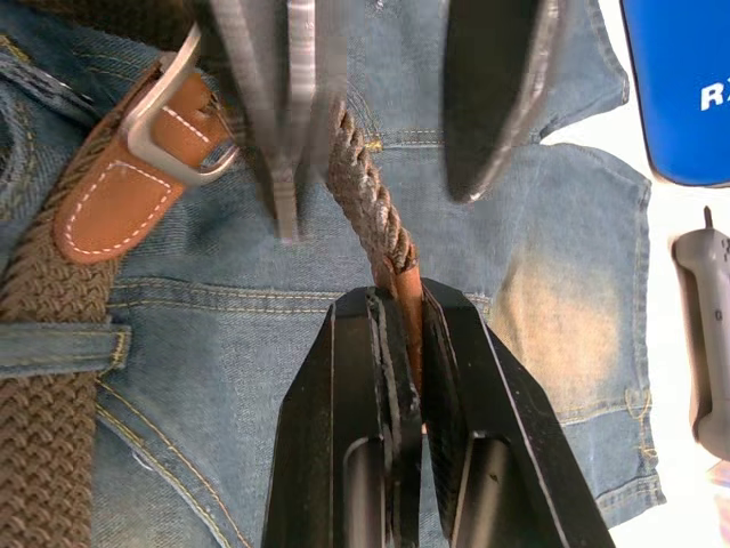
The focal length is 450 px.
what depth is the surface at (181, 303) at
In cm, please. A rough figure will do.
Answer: Roughly 17 cm from the viewpoint.
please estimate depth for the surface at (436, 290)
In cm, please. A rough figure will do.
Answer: It's 9 cm away.
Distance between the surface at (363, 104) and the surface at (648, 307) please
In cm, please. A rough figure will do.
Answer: It's about 33 cm.
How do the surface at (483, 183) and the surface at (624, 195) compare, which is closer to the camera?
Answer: I'd say the surface at (483, 183).
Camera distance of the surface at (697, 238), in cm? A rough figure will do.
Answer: The camera is 43 cm from the surface at (697, 238).
